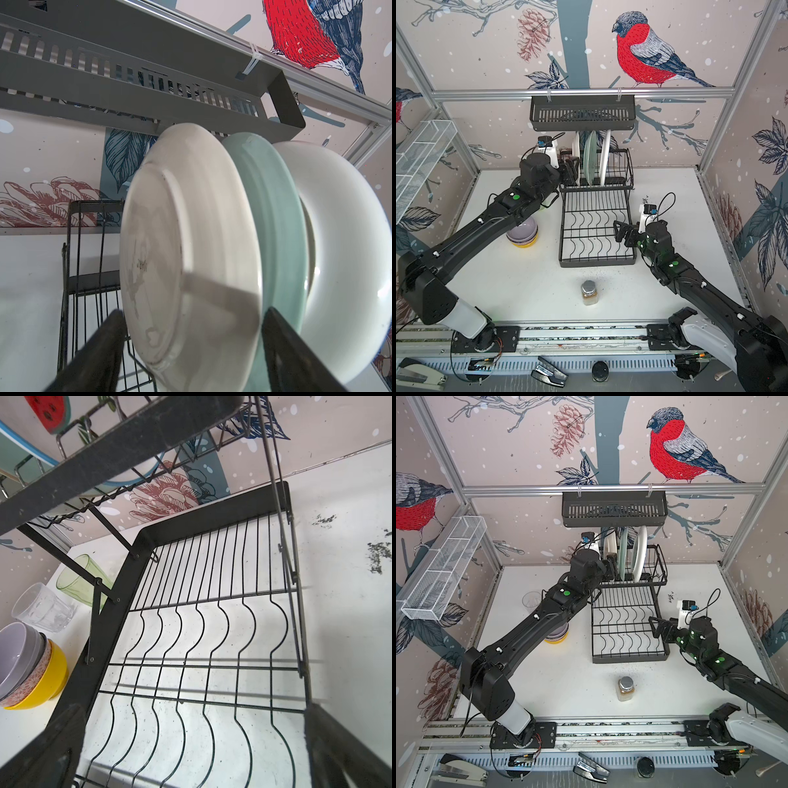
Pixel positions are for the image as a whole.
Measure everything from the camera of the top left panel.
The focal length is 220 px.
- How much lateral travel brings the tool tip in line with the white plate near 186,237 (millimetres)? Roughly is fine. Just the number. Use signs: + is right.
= -2
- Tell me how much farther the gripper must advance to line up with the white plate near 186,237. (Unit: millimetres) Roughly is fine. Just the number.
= 19
